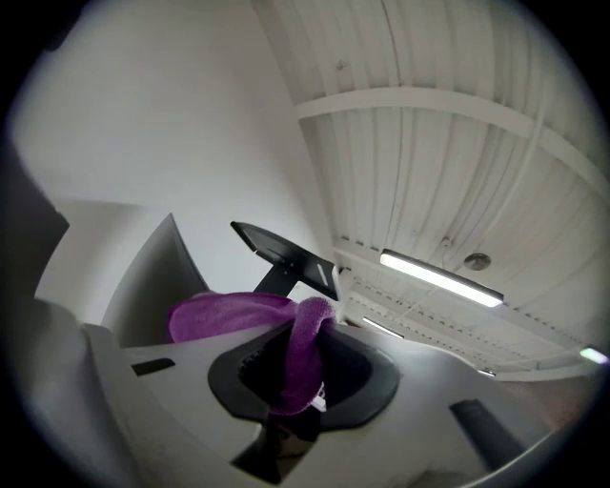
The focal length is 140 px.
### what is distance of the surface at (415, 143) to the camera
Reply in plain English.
From the viewpoint of this photo, the surface at (415, 143) is 72.9 centimeters away.

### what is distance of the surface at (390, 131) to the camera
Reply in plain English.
From the viewpoint of this photo, the surface at (390, 131) is 77.5 centimeters away.

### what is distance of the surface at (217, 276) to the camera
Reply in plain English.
From the viewpoint of this photo, the surface at (217, 276) is 88.5 centimeters away.

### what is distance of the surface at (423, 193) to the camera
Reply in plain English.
From the viewpoint of this photo, the surface at (423, 193) is 95.4 centimeters away.

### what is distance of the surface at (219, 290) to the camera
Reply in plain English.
From the viewpoint of this photo, the surface at (219, 290) is 92.1 centimeters away.

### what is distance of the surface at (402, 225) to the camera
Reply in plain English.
From the viewpoint of this photo, the surface at (402, 225) is 132.1 centimeters away.

